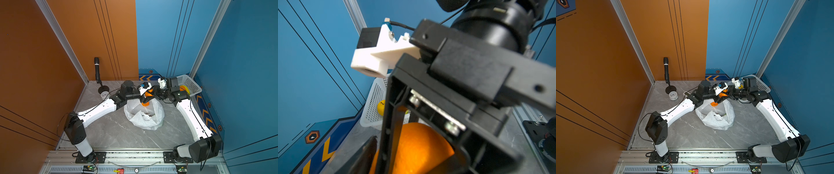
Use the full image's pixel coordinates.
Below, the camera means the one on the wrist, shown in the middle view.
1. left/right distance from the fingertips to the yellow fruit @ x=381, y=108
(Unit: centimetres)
Around 15.4 centimetres to the left.
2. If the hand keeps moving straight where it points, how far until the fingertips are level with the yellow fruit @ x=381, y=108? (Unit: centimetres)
It's 31.9 centimetres.
